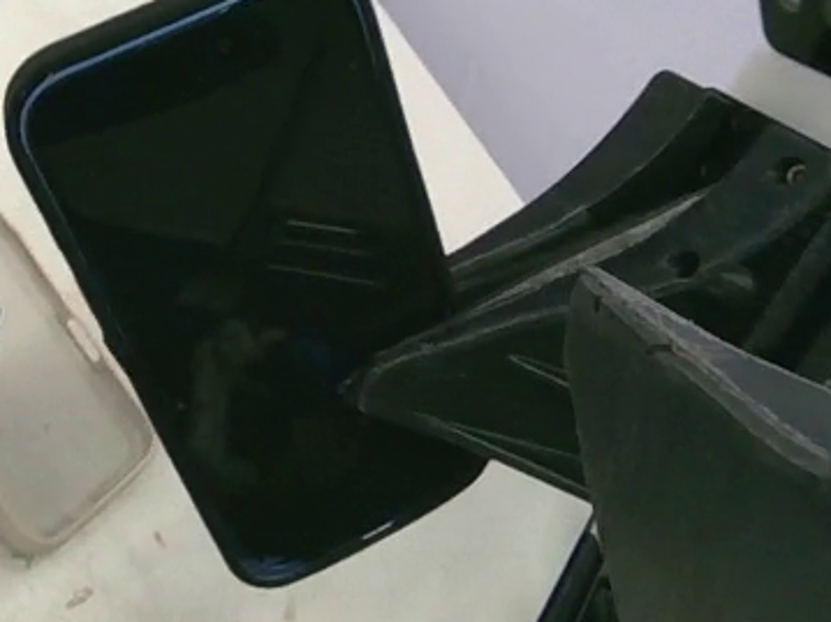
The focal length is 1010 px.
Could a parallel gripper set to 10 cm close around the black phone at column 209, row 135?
yes
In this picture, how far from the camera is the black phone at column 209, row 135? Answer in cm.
19.7
